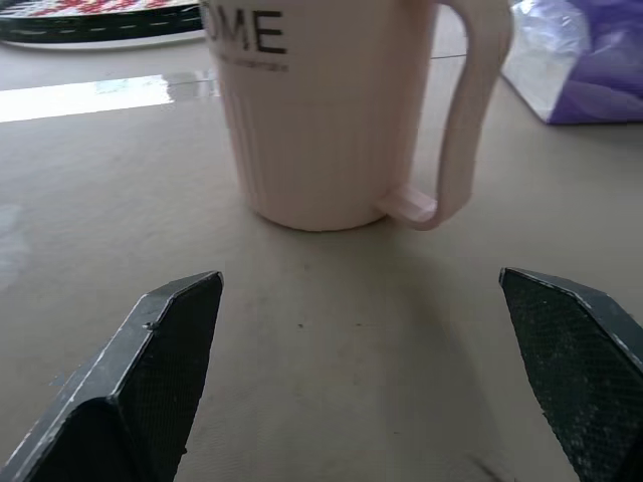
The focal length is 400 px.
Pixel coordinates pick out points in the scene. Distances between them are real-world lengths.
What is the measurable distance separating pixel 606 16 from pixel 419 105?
13.0cm

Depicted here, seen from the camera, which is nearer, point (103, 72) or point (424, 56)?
point (424, 56)

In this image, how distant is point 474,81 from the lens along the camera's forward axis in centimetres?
11.0

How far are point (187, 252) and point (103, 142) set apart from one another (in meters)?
0.124

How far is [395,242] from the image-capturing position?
0.152 metres

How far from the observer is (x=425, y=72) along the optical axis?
0.441 feet

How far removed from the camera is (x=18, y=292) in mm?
144

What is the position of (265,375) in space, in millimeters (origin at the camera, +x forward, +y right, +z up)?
(113, -15, -38)

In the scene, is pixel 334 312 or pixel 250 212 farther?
pixel 250 212

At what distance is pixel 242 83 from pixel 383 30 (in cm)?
4.6

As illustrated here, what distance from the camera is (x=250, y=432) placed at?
0.332 ft

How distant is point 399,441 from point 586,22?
8.68 inches

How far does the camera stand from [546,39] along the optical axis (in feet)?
0.713

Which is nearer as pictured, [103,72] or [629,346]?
[629,346]

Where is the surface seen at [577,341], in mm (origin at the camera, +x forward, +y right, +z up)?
(71, 47, -18)

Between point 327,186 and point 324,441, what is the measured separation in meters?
0.083

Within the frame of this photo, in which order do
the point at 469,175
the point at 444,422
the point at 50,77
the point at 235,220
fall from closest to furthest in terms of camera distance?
the point at 444,422
the point at 469,175
the point at 235,220
the point at 50,77

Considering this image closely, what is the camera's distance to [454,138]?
116mm

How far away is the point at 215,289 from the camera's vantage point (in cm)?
9.3

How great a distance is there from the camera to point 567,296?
75 mm

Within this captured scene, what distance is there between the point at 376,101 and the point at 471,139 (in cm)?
3.2

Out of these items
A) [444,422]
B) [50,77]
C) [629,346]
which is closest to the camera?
[629,346]

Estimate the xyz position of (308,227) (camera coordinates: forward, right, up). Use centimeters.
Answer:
(15.7, -0.3, 0.6)
